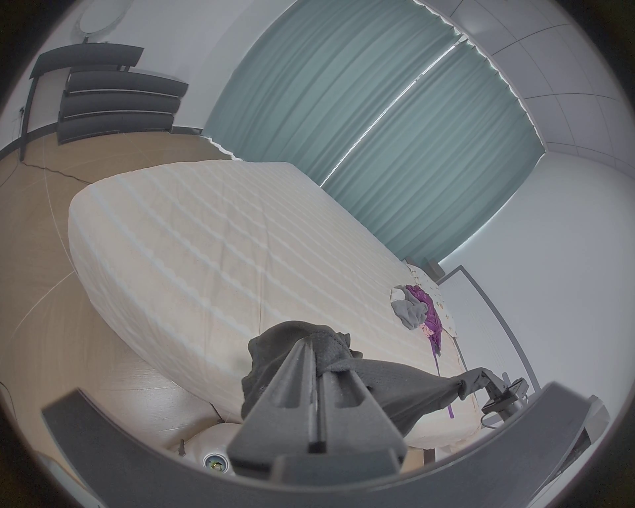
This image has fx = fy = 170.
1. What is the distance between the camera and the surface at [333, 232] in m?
0.90 metres
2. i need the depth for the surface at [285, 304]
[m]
0.39 metres
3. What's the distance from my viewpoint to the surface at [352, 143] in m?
1.46 metres
